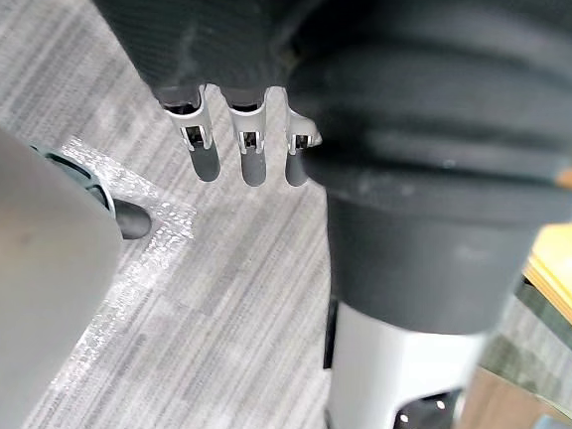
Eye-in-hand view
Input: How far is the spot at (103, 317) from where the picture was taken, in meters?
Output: The depth is 0.518 m.
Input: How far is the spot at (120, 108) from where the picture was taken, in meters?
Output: The depth is 0.522 m.
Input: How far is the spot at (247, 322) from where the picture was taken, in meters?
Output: The depth is 0.612 m.
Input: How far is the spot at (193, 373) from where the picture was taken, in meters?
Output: The depth is 0.578 m.
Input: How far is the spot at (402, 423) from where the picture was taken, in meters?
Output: The depth is 0.059 m.
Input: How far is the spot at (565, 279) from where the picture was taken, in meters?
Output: The depth is 0.677 m.
